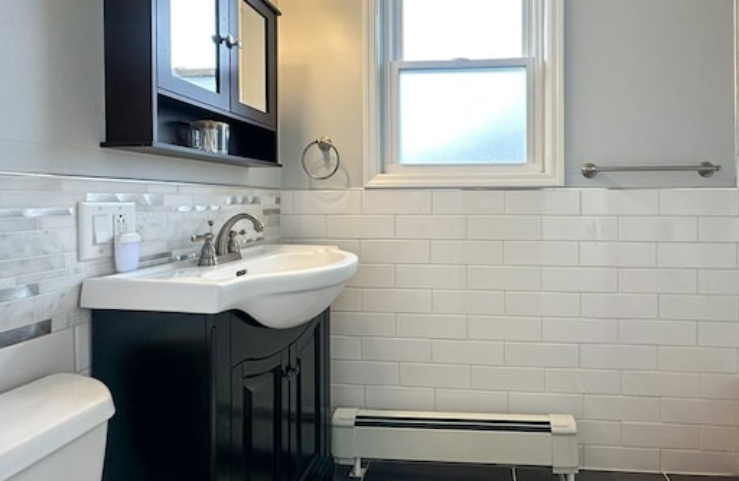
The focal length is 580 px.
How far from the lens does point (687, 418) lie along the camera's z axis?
2286mm

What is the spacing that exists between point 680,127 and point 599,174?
13.3 inches

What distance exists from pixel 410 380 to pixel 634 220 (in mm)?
1080

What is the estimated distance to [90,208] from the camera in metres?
1.29

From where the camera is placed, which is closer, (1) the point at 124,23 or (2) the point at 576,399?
(1) the point at 124,23

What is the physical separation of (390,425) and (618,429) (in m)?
0.89

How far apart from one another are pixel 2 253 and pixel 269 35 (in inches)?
54.1

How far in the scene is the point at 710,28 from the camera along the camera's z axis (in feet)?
7.29

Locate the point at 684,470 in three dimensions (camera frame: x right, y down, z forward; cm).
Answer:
(121, 88, 229)

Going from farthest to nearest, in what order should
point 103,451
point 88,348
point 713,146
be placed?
point 713,146 > point 88,348 > point 103,451

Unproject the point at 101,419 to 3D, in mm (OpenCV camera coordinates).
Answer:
(-468, 312, 1001)

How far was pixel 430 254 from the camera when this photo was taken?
238 centimetres

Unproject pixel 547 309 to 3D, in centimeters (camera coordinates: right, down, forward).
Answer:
(70, 27, 233)

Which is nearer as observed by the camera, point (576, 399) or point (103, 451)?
point (103, 451)

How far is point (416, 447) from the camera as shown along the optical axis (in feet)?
7.47

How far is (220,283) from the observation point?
120cm

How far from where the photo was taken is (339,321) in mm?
2440

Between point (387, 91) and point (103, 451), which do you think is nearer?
point (103, 451)

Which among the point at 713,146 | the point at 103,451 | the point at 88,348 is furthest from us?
the point at 713,146

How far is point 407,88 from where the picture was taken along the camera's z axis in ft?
8.12

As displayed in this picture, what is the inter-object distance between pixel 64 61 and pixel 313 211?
4.33 feet

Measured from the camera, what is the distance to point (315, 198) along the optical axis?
244 cm

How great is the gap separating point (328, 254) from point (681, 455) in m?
1.58
